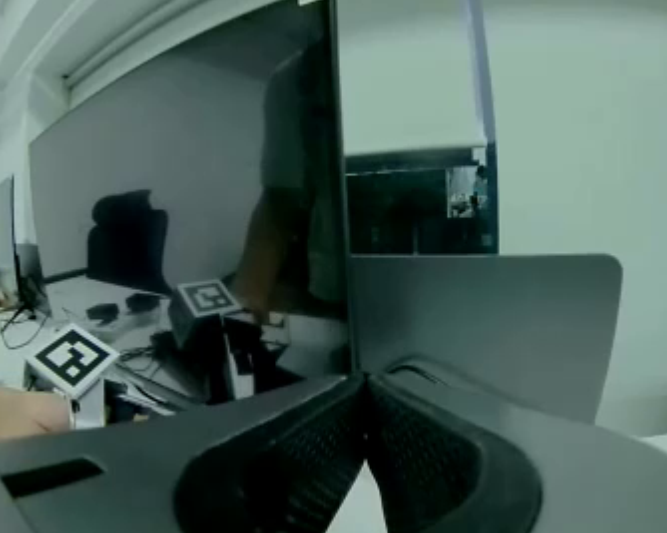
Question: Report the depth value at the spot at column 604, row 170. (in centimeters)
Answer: Around 40.7 cm.

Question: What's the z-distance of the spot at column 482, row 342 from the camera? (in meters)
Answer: It's roughly 0.292 m from the lens.

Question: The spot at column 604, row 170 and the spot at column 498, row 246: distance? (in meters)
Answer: My estimate is 0.251 m.

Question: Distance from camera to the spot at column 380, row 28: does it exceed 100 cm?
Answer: no

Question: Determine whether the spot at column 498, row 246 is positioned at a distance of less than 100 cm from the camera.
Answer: yes

